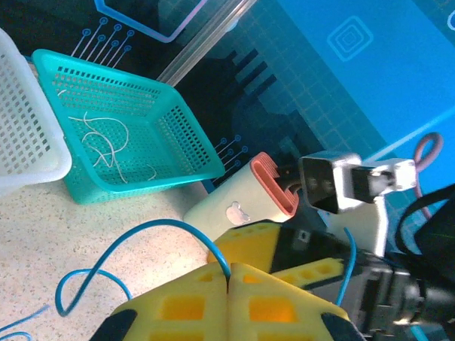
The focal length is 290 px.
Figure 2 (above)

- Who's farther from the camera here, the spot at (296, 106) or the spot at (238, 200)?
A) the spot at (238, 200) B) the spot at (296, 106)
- B
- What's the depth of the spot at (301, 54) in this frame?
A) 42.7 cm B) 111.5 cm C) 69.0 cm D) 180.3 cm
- C
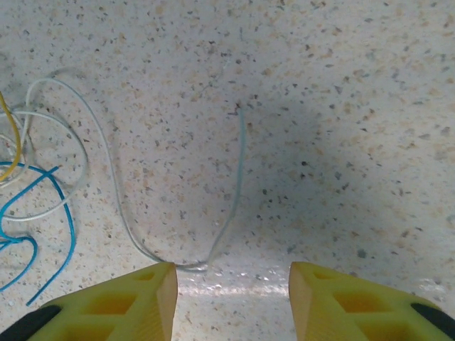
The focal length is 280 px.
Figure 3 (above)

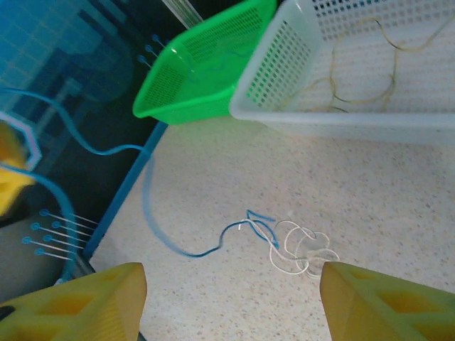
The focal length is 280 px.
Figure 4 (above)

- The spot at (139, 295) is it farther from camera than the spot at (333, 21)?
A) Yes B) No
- B
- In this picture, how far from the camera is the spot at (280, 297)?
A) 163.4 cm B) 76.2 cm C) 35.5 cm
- C
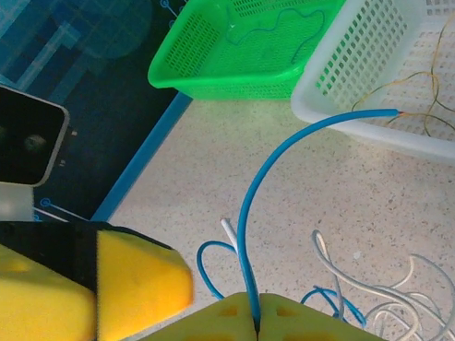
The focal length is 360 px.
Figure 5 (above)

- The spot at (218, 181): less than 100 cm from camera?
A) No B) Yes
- B
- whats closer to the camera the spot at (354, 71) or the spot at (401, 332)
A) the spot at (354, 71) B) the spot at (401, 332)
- B
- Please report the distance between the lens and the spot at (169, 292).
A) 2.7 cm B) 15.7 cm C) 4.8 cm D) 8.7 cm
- B
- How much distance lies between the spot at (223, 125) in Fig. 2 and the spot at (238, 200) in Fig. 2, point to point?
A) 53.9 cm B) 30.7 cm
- B
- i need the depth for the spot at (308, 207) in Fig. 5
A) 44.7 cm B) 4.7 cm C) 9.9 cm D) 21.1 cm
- A
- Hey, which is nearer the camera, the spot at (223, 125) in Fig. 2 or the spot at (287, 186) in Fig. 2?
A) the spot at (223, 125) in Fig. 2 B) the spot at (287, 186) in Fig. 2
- B
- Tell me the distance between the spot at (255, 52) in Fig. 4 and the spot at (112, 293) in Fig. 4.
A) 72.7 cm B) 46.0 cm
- B
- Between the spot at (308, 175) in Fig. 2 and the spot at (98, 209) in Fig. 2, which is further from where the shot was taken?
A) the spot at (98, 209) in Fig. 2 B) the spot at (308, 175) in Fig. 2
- A
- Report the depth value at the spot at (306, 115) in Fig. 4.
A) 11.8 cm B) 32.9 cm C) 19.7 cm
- B
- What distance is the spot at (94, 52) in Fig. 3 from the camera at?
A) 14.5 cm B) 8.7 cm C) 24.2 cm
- A
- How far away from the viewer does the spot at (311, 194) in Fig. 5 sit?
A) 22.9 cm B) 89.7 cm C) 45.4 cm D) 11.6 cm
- C
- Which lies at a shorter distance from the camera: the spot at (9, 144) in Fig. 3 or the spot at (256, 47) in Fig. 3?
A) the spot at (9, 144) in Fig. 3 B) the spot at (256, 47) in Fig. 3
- B
